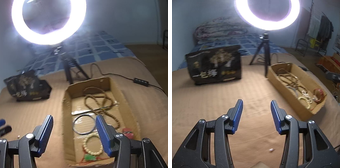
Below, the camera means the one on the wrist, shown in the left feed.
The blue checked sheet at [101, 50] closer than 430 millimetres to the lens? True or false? False.
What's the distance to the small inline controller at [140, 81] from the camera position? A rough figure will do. About 351 millimetres from the camera.
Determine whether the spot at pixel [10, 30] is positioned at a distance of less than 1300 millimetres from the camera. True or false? True.
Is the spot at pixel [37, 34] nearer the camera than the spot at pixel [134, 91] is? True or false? True.
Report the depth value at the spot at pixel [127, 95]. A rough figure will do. About 329 millimetres from the camera.
